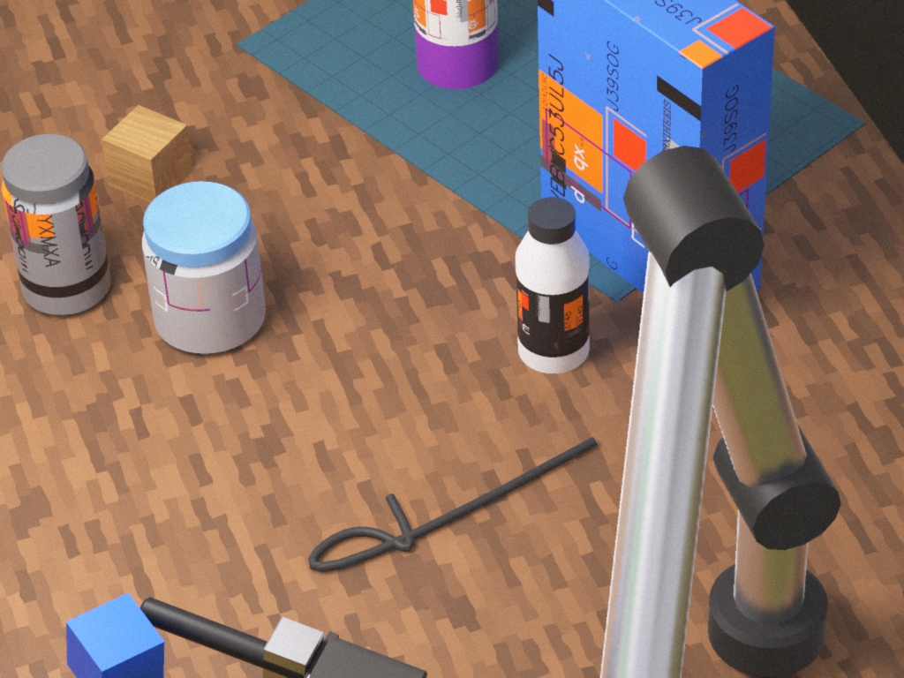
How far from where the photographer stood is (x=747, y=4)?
212.5 cm

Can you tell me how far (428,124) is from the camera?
2.040m

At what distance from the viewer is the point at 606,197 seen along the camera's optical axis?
1886 millimetres

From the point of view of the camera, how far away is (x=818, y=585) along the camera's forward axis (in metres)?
1.683

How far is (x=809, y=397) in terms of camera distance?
1839 millimetres

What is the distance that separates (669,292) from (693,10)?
0.383 metres

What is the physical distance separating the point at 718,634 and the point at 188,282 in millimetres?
418

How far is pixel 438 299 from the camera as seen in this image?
6.282 feet

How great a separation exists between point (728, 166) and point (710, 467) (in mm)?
190

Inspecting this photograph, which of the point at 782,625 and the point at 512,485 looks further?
the point at 512,485

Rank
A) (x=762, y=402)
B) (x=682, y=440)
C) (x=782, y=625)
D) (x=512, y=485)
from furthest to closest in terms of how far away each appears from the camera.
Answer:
(x=512, y=485) > (x=782, y=625) > (x=762, y=402) > (x=682, y=440)

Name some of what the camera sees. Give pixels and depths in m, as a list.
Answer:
- cube (146, 154): 1.966 m

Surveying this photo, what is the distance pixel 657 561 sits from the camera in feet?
4.699

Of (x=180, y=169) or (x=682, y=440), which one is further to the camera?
(x=180, y=169)

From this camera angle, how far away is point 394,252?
76.72 inches

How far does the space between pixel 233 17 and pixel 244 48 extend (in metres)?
0.041

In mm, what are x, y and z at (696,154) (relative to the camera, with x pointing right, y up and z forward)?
(124, 93, 1442)

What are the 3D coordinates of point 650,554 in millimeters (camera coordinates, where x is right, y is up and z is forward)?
(99, -108, 1433)
